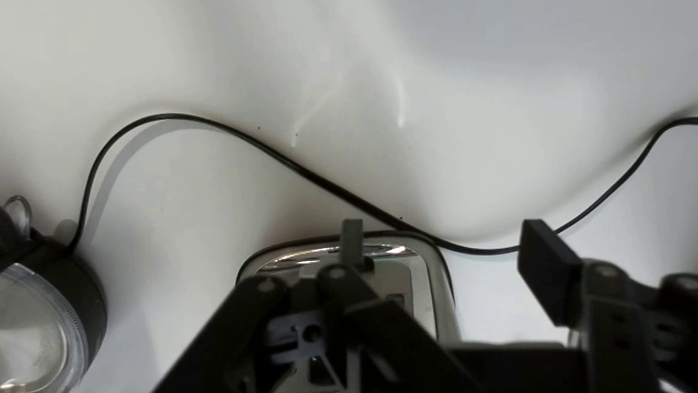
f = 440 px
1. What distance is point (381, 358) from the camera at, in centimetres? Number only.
8.5
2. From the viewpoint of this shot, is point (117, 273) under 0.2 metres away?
no
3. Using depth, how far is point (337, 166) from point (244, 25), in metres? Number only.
0.123
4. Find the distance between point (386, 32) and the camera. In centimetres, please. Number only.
31.9
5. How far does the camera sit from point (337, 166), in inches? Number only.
14.0
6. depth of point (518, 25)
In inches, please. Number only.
12.5
